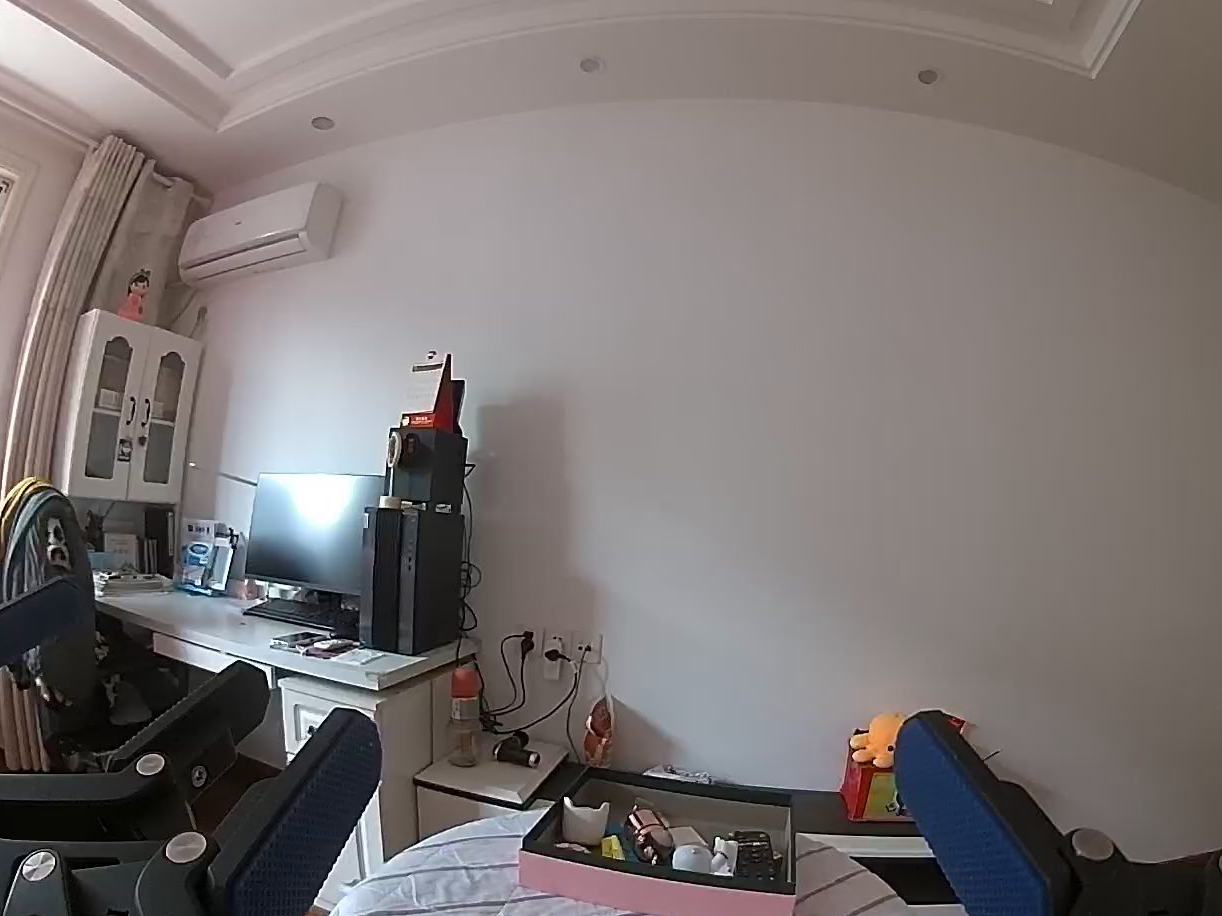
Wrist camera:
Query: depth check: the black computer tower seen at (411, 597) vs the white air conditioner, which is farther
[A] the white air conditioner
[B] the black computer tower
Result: A
